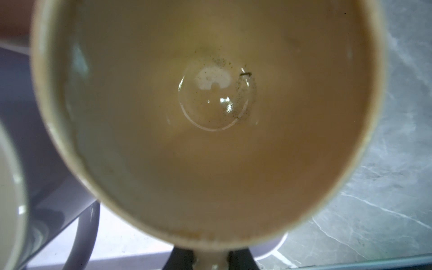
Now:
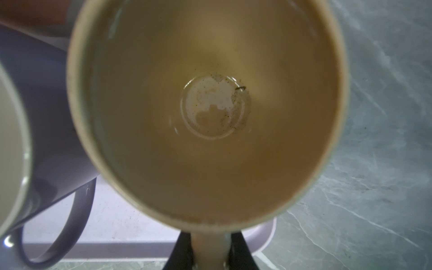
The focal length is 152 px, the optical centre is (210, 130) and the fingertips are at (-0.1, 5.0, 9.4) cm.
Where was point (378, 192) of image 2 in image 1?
[389, 178]
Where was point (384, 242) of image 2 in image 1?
[397, 227]
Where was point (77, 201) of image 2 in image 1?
[83, 222]
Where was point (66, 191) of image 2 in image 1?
[71, 216]
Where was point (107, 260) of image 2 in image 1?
out of view
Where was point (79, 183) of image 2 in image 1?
[83, 206]
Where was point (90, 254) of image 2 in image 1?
out of view
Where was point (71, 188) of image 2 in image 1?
[76, 212]
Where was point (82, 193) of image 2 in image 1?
[87, 215]
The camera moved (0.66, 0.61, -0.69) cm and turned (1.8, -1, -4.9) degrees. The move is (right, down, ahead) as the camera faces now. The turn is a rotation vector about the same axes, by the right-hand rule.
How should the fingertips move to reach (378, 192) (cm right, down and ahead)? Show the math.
Same point in image 1: (389, 178)
Lens distortion: small
Without the rotation = (389, 178) rotated by (-1.8, 1, 4.9) degrees = (393, 200)
Parallax in x = 393 - 378 = 15 px
Pixels from centre = 393 - 210 = 183 px
Depth = (focal length × move right - pixels from centre × move ahead) / parallax = (152 × 0.66 - 183 × (-0.69)) / 15 = (100.32 - (-126.27)) / 15 = 226.59 / 15 = 15.1 cm
Right of the camera ≈ 16.7 cm
Down from the camera ≈ 5.7 cm
From the fingertips = (right, down, depth) - fingertips = (16.7, 5.7, 15.1) - (-0.1, 5.0, 9.4) = (16.8, 0.7, 5.7) cm
Between the fingers? no
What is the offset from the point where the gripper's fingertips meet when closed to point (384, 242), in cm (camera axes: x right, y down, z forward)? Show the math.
Same point in image 1: (397, 227)
Lens distortion: small
Without the rotation = (397, 227) rotated by (-1.8, 1, 4.9) degrees = (399, 253)
Parallax in x = 399 - 384 = 15 px
Pixels from centre = 399 - 210 = 189 px
Depth = (focal length × move right - pixels from centre × move ahead) / parallax = (152 × 0.66 - 189 × (-0.69)) / 15 = (100.32 - (-130.41)) / 15 = 230.73 / 15 = 15.4 cm
Right of the camera ≈ 17.7 cm
Down from the camera ≈ 10.7 cm
From the fingertips = (right, down, depth) - fingertips = (17.7, 10.7, 15.4) - (-0.1, 5.0, 9.4) = (17.8, 5.7, 6.0) cm
Between the fingers? no
